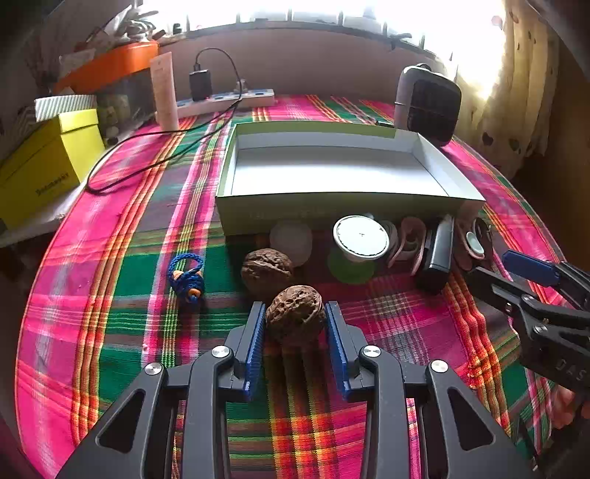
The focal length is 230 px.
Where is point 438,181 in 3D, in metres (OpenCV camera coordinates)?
(0.175, -0.084, 0.229)

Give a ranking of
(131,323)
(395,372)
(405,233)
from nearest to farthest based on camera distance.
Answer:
(395,372), (131,323), (405,233)

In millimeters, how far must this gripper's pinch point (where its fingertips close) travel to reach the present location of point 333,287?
29

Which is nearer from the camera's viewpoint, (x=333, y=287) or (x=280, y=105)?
(x=333, y=287)

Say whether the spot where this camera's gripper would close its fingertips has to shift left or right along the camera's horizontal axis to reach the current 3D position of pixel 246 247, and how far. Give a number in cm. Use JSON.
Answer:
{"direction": "left", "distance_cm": 3.4}

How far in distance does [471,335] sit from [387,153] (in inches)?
9.39

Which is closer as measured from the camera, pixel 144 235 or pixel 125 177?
pixel 144 235

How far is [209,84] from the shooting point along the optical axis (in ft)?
1.184

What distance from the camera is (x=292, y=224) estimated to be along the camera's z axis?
0.148 meters

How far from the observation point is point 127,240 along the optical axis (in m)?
0.158

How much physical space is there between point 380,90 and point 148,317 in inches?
29.41

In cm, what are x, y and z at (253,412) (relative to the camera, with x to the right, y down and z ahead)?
(-2.1, 8.2, 9.2)

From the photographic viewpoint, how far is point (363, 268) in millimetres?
141

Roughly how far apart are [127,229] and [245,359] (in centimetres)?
17.3

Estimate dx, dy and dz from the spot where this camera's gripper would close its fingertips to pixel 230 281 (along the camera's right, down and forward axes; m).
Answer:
(-0.041, -0.015, 0.010)

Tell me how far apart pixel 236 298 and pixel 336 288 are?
0.204 feet

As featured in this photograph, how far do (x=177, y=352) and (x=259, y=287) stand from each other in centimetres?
6.3

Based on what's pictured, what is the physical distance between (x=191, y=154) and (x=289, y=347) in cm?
25.2

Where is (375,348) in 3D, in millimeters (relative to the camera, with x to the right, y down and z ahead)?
(31, 38, 78)

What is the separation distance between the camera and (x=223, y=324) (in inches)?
4.81

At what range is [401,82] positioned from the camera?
25.3cm

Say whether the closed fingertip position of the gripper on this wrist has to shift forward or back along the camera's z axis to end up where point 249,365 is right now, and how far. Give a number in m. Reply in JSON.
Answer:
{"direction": "back", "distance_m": 0.058}

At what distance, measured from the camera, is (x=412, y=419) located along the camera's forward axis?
0.086 metres

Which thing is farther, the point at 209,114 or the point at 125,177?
the point at 209,114

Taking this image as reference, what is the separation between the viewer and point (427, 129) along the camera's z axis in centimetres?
28.8

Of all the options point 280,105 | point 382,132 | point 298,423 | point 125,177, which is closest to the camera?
point 298,423

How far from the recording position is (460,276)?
0.484 feet
